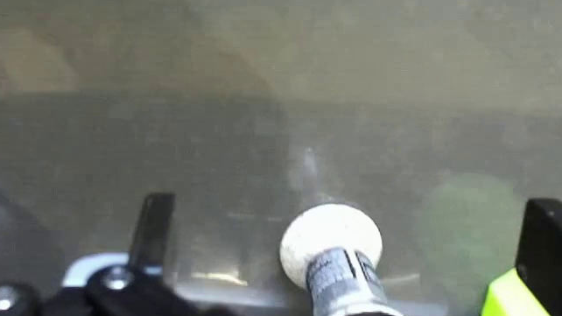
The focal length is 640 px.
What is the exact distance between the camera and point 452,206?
1.312ft

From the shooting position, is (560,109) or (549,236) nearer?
(549,236)

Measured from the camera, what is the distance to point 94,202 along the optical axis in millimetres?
375

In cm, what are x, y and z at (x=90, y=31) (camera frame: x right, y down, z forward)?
(-10.2, -6.8, 33.8)

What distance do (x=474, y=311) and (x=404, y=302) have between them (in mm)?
47

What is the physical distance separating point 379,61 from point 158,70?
0.400 feet

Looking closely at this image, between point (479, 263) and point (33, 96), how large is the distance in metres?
0.290

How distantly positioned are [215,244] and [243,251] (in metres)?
0.018

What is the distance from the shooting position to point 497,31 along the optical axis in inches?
14.16

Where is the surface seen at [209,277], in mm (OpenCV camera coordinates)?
(-45, 76, 403)

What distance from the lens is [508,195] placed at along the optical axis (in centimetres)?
40.1

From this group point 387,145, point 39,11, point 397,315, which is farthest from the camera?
point 387,145

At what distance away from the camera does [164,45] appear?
345 millimetres

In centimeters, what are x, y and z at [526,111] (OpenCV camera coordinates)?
(14.0, -2.7, 38.0)

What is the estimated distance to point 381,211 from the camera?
39.7cm

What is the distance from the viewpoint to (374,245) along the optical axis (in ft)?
1.291

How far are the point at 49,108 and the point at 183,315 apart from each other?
28.3 centimetres

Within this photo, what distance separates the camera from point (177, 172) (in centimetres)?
37.3

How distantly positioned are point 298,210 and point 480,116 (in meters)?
0.119

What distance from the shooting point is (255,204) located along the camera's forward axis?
1.266ft

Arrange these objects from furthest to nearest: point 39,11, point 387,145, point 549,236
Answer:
point 387,145, point 39,11, point 549,236

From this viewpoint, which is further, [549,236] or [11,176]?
[11,176]

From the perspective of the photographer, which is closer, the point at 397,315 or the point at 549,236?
the point at 549,236
